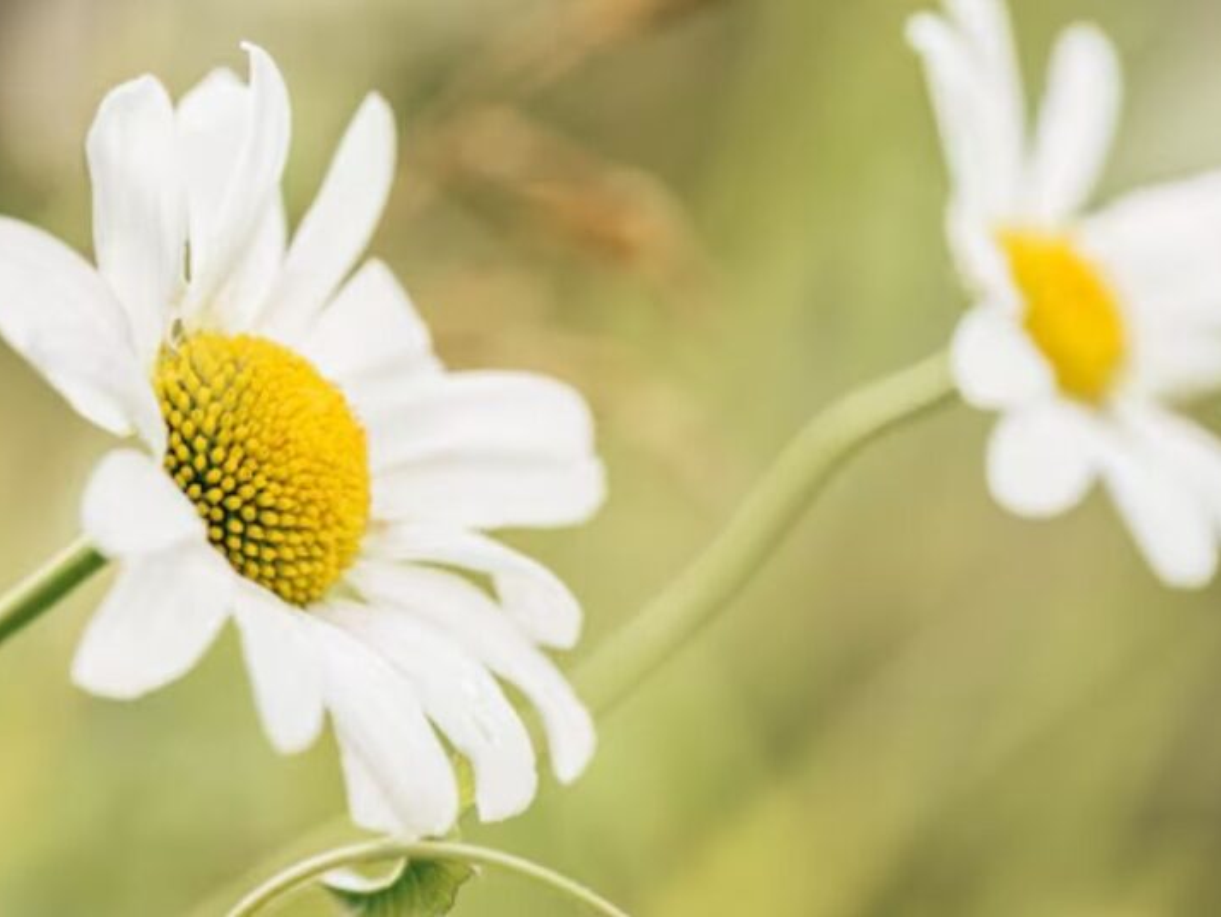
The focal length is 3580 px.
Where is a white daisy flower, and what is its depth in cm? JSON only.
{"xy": [294, 452], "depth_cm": 22.2}
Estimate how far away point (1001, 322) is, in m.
0.272
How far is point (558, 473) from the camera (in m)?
0.233
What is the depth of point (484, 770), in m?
0.207
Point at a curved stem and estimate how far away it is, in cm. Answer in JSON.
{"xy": [760, 527], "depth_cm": 27.0}
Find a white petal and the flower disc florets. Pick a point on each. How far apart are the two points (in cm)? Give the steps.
White petal: at (139, 207), depth ≈ 20.7 cm
Flower disc florets: at (267, 459), depth ≈ 22.1 cm
Difference across the image ≈ 1.6 cm
Depth difference = 22.1 - 20.7 = 1.4 cm
Distance = √(difference across the image² + depth difference²) = √(1.6² + 1.4²) = 2.1 cm
